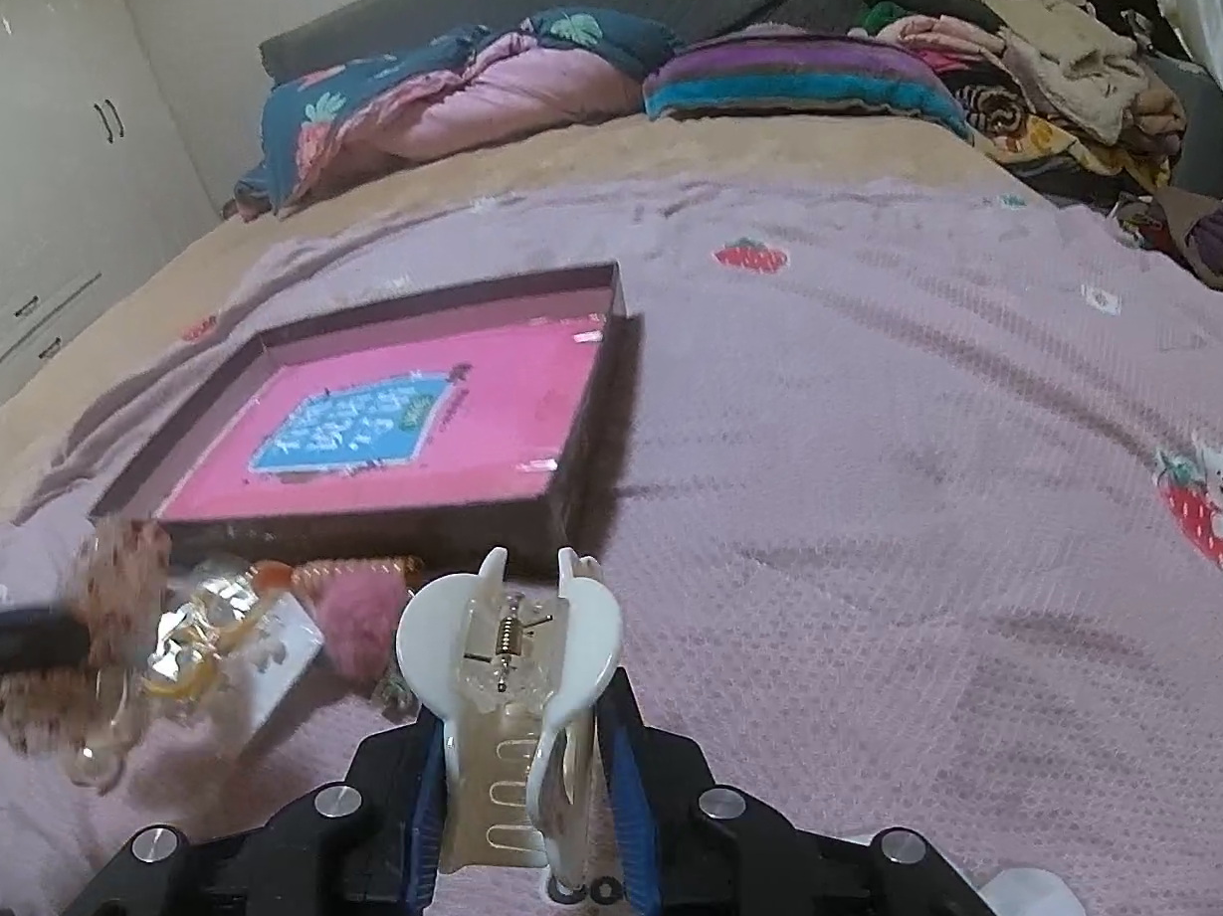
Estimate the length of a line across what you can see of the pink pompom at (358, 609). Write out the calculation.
True size: about 3.9 cm
Edges: (340, 672), (371, 569)
Apparent size = sqrt((371 - 340)^2 + (672 - 569)^2) = 108 px
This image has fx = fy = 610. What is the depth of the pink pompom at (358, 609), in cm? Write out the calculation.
Depth = focal length * true size / apparent size = 610 * 3.9 / 108 = 22.0 cm
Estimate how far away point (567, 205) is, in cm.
57.4
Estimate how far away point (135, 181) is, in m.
1.962
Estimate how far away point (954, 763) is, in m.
0.136
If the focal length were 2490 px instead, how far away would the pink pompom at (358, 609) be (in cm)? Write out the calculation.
Depth = focal length * true size / apparent size = 2490 * 3.9 / 108 = 89.9 cm
